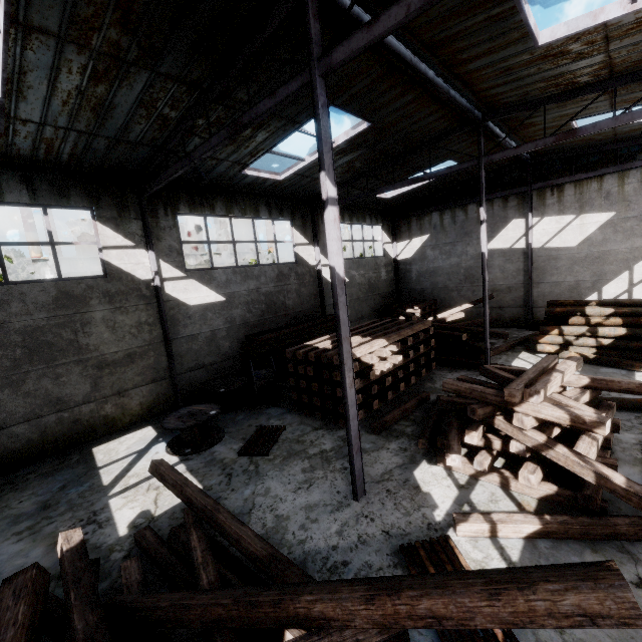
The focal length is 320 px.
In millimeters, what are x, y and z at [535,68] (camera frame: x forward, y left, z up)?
(7770, -5184, 6106)

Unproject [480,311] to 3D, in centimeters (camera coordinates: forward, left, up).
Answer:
(1902, -948, 56)

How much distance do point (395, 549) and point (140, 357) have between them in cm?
936

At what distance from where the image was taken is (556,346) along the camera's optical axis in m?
12.7

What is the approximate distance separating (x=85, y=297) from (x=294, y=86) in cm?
834

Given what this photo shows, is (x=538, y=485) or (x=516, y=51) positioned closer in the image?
(x=538, y=485)

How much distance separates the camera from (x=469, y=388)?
6352 millimetres

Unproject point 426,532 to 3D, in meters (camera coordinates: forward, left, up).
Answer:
(5.14, -1.69, -3.38)

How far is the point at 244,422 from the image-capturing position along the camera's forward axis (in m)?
9.80

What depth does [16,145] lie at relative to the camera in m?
7.65

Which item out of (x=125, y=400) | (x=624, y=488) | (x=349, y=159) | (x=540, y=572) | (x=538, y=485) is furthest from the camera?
(x=349, y=159)

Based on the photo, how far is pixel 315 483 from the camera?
261 inches

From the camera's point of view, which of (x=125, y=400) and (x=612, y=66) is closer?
(x=612, y=66)

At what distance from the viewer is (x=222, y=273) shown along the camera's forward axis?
12.7 m

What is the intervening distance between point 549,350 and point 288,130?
12.6 meters

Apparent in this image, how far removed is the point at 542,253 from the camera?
16500 mm

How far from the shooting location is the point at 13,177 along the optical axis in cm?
828

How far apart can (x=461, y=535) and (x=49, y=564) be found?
6.72 m

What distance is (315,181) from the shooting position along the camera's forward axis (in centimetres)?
1368

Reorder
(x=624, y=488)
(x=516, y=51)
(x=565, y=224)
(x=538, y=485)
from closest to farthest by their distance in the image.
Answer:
(x=624, y=488) → (x=538, y=485) → (x=516, y=51) → (x=565, y=224)

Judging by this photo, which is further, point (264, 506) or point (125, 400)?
point (125, 400)

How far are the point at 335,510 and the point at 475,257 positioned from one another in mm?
17088

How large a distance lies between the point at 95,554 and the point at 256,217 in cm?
1194
